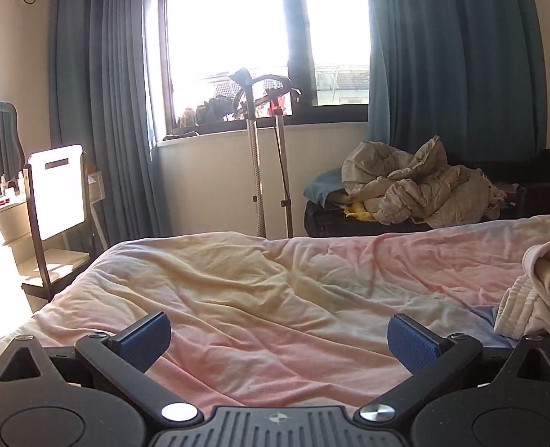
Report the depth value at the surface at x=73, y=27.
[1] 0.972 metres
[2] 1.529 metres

2

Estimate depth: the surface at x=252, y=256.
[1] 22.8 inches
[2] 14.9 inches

1

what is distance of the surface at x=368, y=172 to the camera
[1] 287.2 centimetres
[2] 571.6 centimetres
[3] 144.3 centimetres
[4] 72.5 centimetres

3

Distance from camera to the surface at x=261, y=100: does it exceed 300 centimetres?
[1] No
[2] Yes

1

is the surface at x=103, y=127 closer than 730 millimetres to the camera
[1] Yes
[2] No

2

